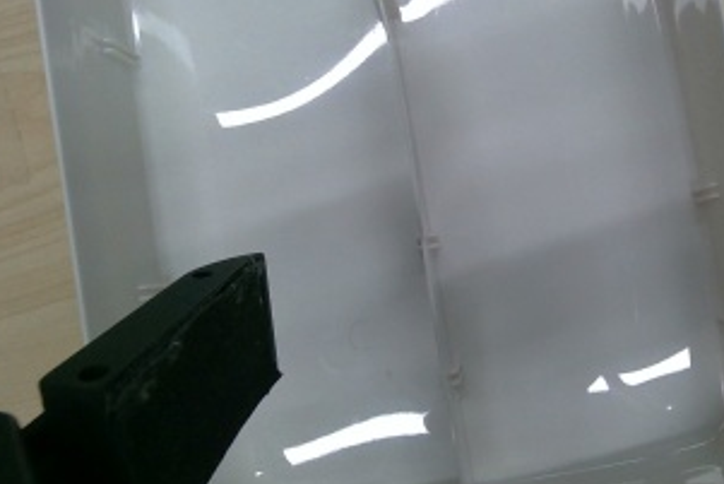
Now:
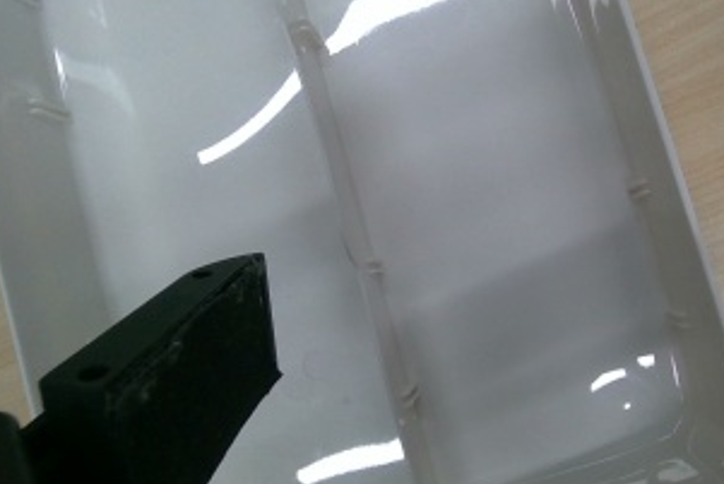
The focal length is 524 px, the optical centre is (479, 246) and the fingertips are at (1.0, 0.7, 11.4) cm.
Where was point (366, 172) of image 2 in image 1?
[431, 145]
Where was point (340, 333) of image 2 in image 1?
[389, 305]
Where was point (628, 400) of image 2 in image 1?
[670, 402]
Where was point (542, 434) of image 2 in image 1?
[581, 427]
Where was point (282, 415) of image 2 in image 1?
[319, 382]
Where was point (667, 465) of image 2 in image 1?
[710, 470]
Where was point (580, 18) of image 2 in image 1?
[662, 12]
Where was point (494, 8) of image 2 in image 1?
out of view
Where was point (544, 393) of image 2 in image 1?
[585, 386]
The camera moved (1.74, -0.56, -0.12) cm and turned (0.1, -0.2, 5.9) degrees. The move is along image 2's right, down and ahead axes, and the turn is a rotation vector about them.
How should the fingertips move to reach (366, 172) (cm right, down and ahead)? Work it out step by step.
In image 1: (431, 145)
Lens distortion: small
Without the rotation = (431, 145) rotated by (-0.1, 0.2, -5.9) degrees = (423, 151)
Shift in x = 423 - 366 = 57 px
Pixels from centre = 423 - 479 = -56 px
Depth = (focal length * move right - pixels from centre * move ahead) / shift = (524 * 1.74 - (-56) * (-0.12)) / 57 = (911.76 - 6.72) / 57 = 905.04 / 57 = 15.9 cm
Right of the camera = (x - centre x) * depth / focal length = (366 - 479) * 15.9 / 524 = -3.4 cm
Down from the camera = (y - centre y) * depth / focal length = (172 - 246) * 15.9 / 524 = -2.2 cm
From the fingertips = (right, down, depth) - fingertips = (-3.4, -2.2, 15.9) - (1.0, 0.7, 11.4) = (-4.4, -2.9, 4.5) cm
Between the fingers? no
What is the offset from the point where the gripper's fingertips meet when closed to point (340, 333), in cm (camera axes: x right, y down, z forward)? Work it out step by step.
In image 1: (389, 305)
Lens distortion: small
Without the rotation = (389, 305) rotated by (-0.1, 0.2, -5.9) degrees = (397, 315)
Shift in x = 397 - 340 = 57 px
Pixels from centre = 397 - 479 = -82 px
Depth = (focal length * move right - pixels from centre * move ahead) / shift = (524 * 1.74 - (-82) * (-0.12)) / 57 = (911.76 - 9.84) / 57 = 901.92 / 57 = 15.8 cm
Right of the camera = (x - centre x) * depth / focal length = (340 - 479) * 15.8 / 524 = -4.2 cm
Down from the camera = (y - centre y) * depth / focal length = (333 - 246) * 15.8 / 524 = 2.6 cm
From the fingertips = (right, down, depth) - fingertips = (-4.2, 2.6, 15.8) - (1.0, 0.7, 11.4) = (-5.2, 1.9, 4.4) cm
Between the fingers? no
